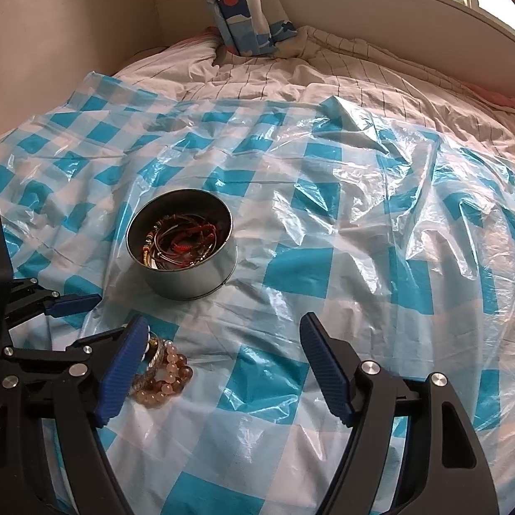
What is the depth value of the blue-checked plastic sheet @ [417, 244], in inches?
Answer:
7.9 inches.
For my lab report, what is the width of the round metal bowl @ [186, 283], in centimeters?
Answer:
My estimate is 9.0 centimeters.
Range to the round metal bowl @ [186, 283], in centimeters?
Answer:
Roughly 21.1 centimeters from the viewpoint.
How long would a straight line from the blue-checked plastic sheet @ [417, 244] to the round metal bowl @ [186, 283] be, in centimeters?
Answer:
I get 22.7 centimeters.
